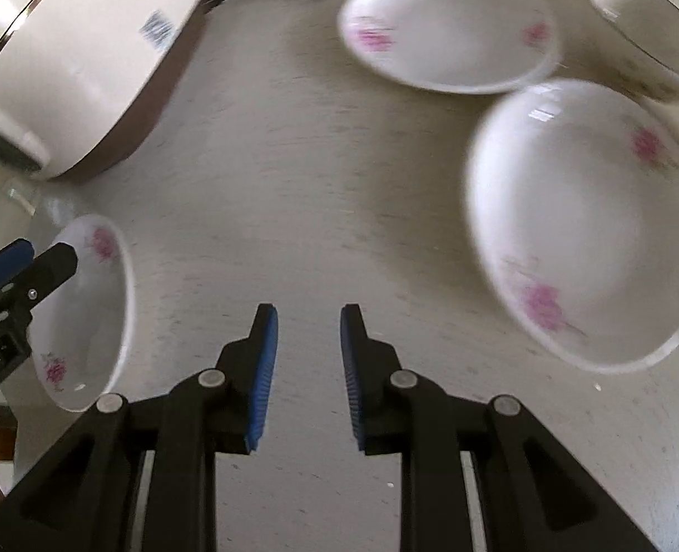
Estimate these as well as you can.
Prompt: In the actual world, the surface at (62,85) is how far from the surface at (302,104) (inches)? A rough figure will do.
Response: About 7 in.

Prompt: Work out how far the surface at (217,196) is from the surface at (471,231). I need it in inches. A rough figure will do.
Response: About 6 in.

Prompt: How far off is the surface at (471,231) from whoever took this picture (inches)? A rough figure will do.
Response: About 6 in.

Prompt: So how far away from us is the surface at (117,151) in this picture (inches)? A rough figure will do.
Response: About 9 in.

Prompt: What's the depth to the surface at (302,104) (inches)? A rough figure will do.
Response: About 8 in.

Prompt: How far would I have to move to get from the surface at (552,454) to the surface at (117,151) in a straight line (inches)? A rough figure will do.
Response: About 13 in.

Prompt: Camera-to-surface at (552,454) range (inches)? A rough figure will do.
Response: About 2 in.

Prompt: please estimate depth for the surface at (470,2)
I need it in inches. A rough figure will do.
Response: About 8 in.

